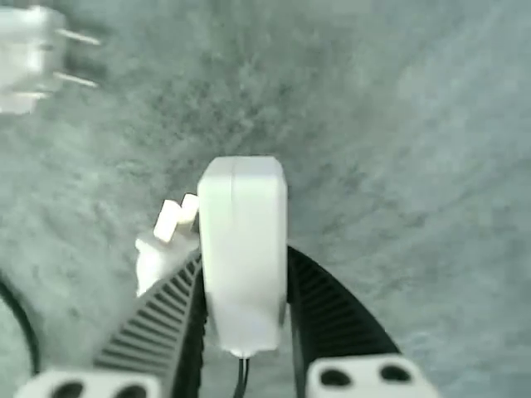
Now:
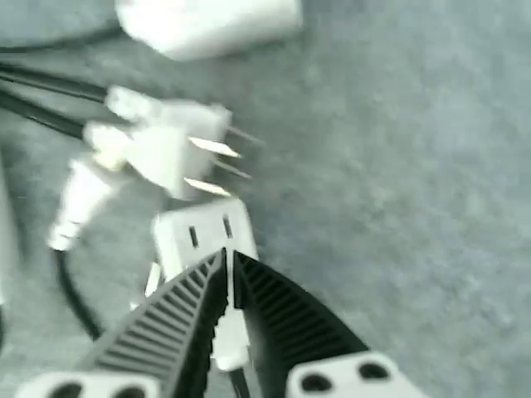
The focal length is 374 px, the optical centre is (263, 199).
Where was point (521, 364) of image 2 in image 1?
[414, 261]
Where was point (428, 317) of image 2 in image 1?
[307, 225]
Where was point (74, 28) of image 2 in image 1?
out of view
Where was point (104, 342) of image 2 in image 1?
on the gripper
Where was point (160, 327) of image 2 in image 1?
on the gripper
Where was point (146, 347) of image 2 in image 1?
on the gripper
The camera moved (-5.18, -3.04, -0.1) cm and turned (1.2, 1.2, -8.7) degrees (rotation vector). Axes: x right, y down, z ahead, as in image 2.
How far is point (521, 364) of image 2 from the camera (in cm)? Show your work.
Match in image 1: (414, 261)
Lens distortion: small
Without the rotation = (414, 261) rotated by (-1.2, -1.2, 8.7) degrees = (394, 290)
Shift in x = 394 - 521 = -127 px
Pixels from centre = 394 - 263 = 131 px
Depth = (focal length × move right - pixels from centre × move ahead) / shift = (374 × (-5.18) - 131 × (-0.1)) / (-127) = (-1937.32 - (-13.1)) / (-127) = -1924.22 / (-127) = 15.2 cm
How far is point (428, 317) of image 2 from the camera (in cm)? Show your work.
Match in image 1: (307, 225)
Lens distortion: small
Without the rotation = (307, 225) rotated by (-1.2, -1.2, 8.7) degrees = (294, 239)
Shift in x = 294 - 428 = -134 px
Pixels from centre = 294 - 263 = 31 px
Depth = (focal length × move right - pixels from centre × move ahead) / shift = (374 × (-5.18) - 31 × (-0.1)) / (-134) = (-1937.32 - (-3.1)) / (-134) = -1934.22 / (-134) = 14.4 cm
